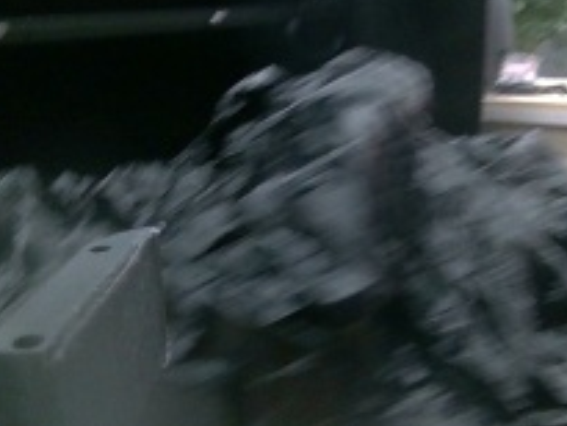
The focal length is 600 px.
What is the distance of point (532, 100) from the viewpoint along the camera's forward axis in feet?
6.00

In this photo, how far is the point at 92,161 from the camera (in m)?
1.47

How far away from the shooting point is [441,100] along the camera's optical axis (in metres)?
1.58

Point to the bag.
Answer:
[363, 236]

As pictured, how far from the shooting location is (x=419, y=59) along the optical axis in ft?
5.25

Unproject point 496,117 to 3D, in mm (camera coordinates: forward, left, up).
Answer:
(1918, -696, 310)

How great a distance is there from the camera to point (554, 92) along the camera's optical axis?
1.88 m

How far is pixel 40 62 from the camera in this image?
137.9cm

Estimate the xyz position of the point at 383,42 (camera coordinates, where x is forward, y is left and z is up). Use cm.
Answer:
(167.5, -28.2, 47.6)

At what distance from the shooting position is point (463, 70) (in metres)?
1.51

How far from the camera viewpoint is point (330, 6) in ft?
5.73
